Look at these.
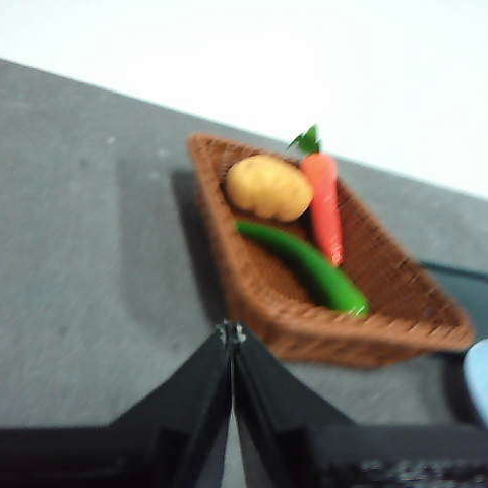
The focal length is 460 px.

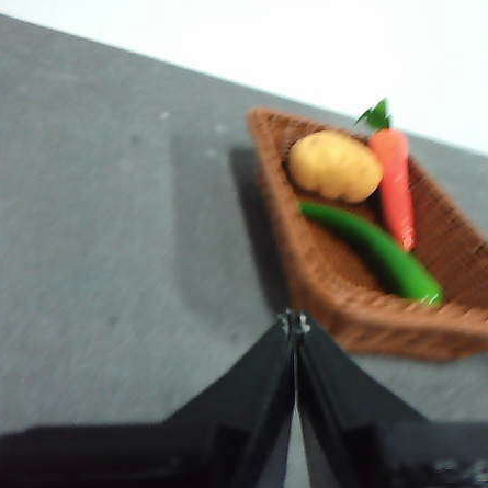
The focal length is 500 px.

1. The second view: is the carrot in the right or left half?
right
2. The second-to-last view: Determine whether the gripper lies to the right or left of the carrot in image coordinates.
left
